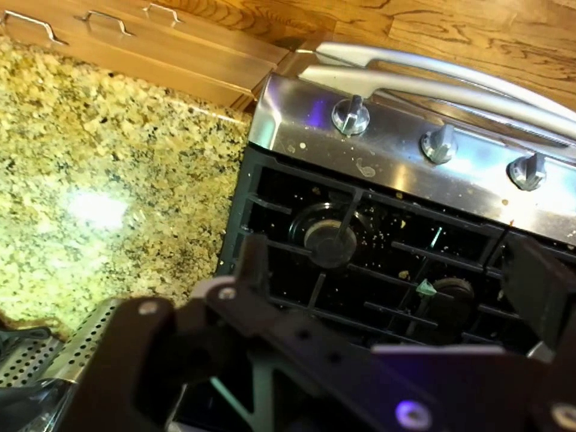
- larger camera distance the spot at <39, 312> or the spot at <349, 70>: the spot at <39, 312>
- camera range to the spot at <148, 179>: 26.6 in
- depth excess of the spot at <5, 333> over the spot at <85, 71>: 8.7 in
- sensor-to-spot at <81, 342> distance: 27.3 in
- the spot at <330, 204> camera range: 26.6 in
- straight-line distance the spot at <5, 333> to the spot at <349, 70>: 30.4 in
